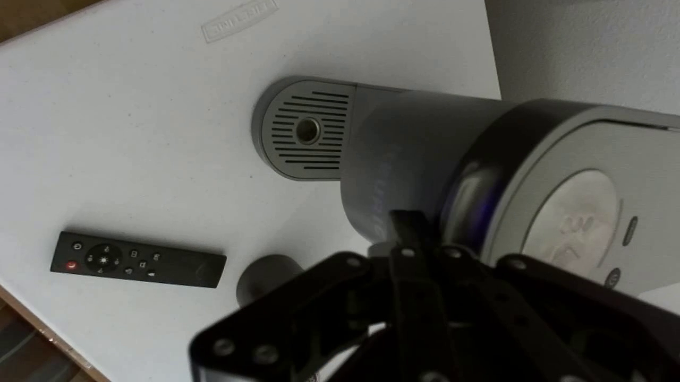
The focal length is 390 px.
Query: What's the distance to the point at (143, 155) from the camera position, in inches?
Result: 14.4
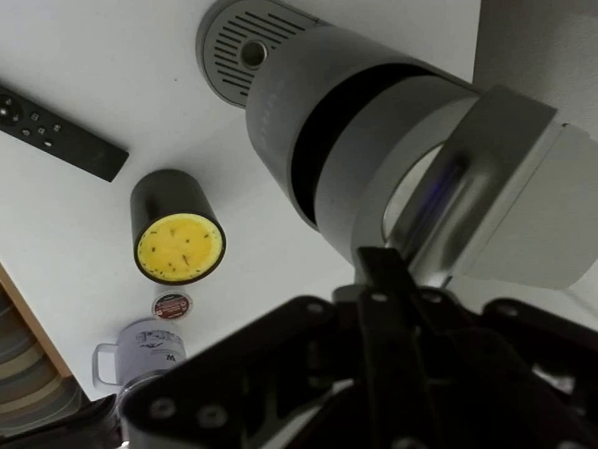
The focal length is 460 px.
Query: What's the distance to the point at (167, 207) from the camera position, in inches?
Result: 17.7
